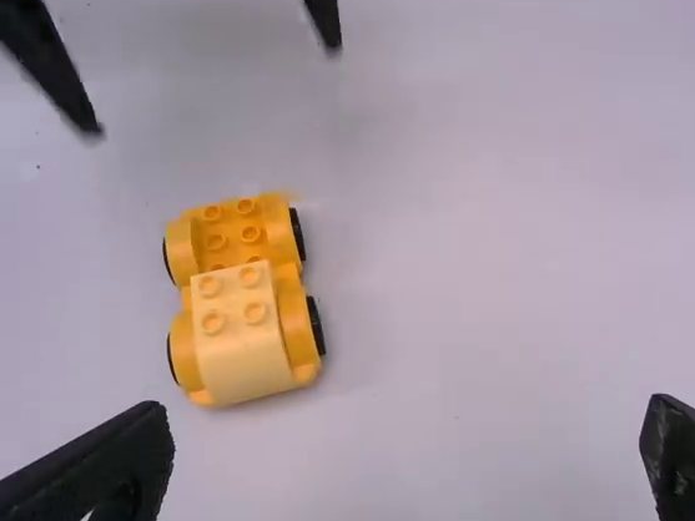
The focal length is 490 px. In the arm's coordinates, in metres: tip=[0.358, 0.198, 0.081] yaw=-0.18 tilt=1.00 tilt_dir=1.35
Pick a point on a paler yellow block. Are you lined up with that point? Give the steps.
Paler yellow block: at (237, 330)
Going straight down, the gripper lands at: (390, 486)
Offset right in the picture ≈ -0.060 m
Offset up in the picture ≈ 0.051 m
Picture right, in the arm's axes = (cos(yaw), sin(yaw)) = (cos(-0.18), sin(-0.18)) = (0.984, -0.179)
Picture up, in the arm's axes = (-sin(yaw), cos(yaw)) = (0.179, 0.984)
Move = offset right · picture right + offset up · picture up = -0.060 · (0.984, -0.179) + 0.051 · (0.179, 0.984) = (-0.050, 0.061) m
Goal = tip + move = (0.358, 0.198) + (-0.050, 0.061) = (0.308, 0.259) m
Distance to move = √((-0.050)² + 0.061²) = 0.079 m
Lined up (within 0.02 m)? 0.079 ≥ 0.02, so no
